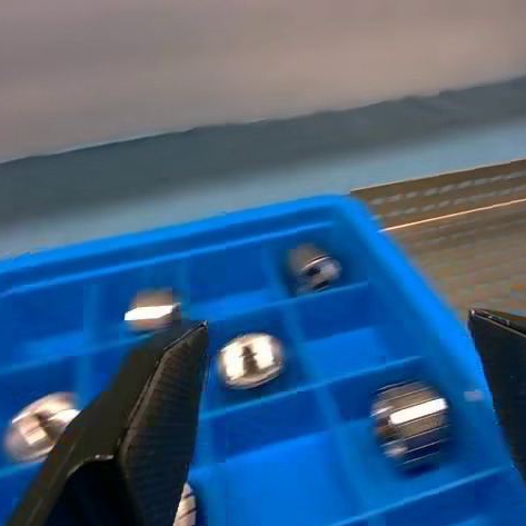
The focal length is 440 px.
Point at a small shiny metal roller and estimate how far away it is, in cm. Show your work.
Position in the image: (409, 412)
Endpoints: (404, 384), (421, 464)
Apparent size = √((421 - 404)² + (464 - 384)²) = 82 px
True size ≈ 3.5 cm
Distance from the camera = focal length · true size / apparent size = 440 · 3.5 / 82 = 18.8 cm
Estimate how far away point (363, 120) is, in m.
0.561
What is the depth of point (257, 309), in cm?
23.5
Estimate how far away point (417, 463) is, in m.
0.192
